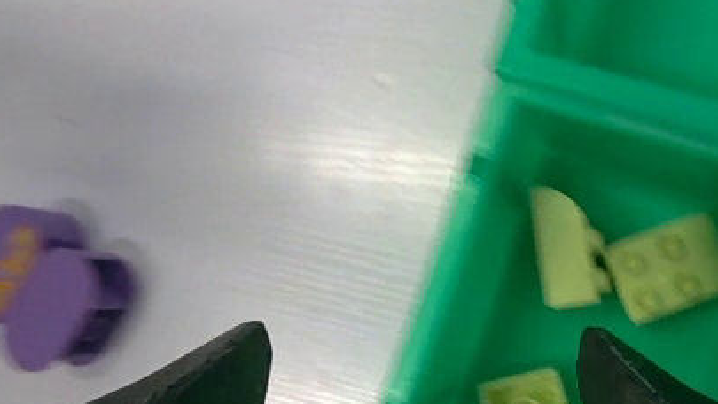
Question: Operator check: the square lego at x=672, y=268 left or right of TCP?
A. left
B. right
Answer: B. right

Question: Where does the purple lego at x=73, y=303 sit laterally compared with the fingertips?
A. 16.3 cm left
B. 16.3 cm right
Answer: A. 16.3 cm left

Question: What depth does the camera see the square lego at x=672, y=268 at?
A. 16.3 cm
B. 10.1 cm
C. 26.4 cm
Answer: C. 26.4 cm

Question: How much more forward travel do the fingers need to be level with the purple lego at x=73, y=303?
A. 4.1 cm
B. 6.4 cm
C. 2.6 cm
D. 10.1 cm
Answer: D. 10.1 cm

